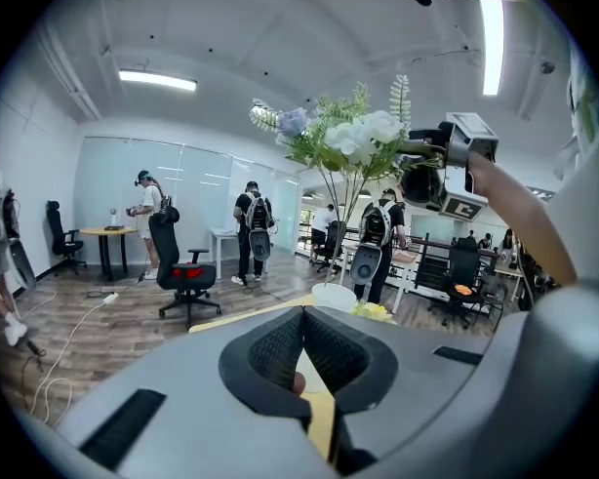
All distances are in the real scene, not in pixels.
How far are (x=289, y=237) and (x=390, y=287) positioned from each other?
10.685 ft

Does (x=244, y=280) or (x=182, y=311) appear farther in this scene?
(x=244, y=280)

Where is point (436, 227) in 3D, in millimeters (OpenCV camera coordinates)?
(3463, -268, 2912)

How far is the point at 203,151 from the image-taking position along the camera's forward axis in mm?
2679

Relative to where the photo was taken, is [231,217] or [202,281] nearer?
[202,281]

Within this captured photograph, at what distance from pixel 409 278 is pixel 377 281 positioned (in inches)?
51.11

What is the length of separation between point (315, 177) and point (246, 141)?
2325 mm

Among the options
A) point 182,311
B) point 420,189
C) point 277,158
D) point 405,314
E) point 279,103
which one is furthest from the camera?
point 277,158

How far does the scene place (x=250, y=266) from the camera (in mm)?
3159

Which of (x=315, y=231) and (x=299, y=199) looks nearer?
(x=315, y=231)

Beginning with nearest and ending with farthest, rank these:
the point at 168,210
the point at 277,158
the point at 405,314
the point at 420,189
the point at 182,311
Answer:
the point at 420,189 < the point at 168,210 < the point at 182,311 < the point at 405,314 < the point at 277,158

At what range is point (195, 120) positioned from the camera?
7.721ft

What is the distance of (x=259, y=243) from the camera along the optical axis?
2.248 metres

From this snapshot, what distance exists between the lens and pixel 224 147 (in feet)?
9.755

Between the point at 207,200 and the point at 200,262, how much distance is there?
1438 millimetres

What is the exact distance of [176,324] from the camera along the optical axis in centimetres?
119.4

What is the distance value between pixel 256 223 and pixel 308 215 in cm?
333.8

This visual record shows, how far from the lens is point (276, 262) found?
12.247 feet

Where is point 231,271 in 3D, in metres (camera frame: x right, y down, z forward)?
(-1.378, 0.661, 2.836)

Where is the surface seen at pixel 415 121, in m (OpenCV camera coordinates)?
(2.526, -2.575, 2.156)

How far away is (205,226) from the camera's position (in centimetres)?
303.5

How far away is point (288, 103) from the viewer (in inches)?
107.33

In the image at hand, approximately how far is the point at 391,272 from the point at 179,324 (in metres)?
4.081
